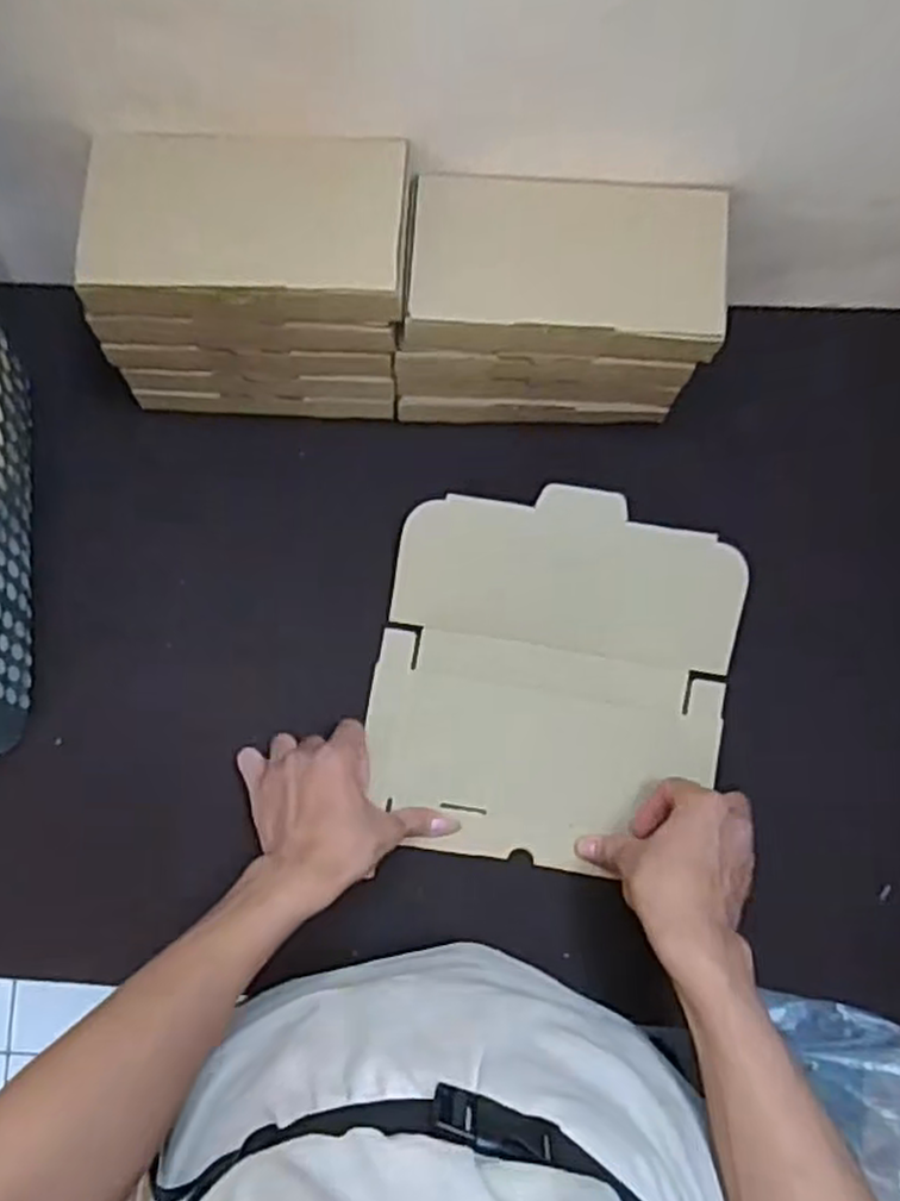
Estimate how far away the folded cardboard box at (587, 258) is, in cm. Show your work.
Edge pixels: (409, 262), (727, 276)
Physical size: about 20.7 cm
Size in pixels = sqrt((727 - 409)^2 + (276 - 262)^2) = 318 px
Focal length: about 870 px
Distance from the camera = focal length * physical size / size in pixels = 870 * 20.7 / 318 = 56.6 cm
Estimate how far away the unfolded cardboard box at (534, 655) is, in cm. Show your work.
Edge pixels: (555, 484), (557, 871)
Physical size: about 28.4 cm
Size in pixels = sqrt((557 - 555)^2 + (871 - 484)^2) = 387 px
Distance from the camera = focal length * physical size / size in pixels = 870 * 28.4 / 387 = 63.8 cm
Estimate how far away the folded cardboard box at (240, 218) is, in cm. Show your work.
Edge pixels: (79, 222), (404, 235)
Physical size: about 20.5 cm
Size in pixels = sqrt((404 - 79)^2 + (235 - 222)^2) = 325 px
Distance from the camera = focal length * physical size / size in pixels = 870 * 20.5 / 325 = 54.9 cm
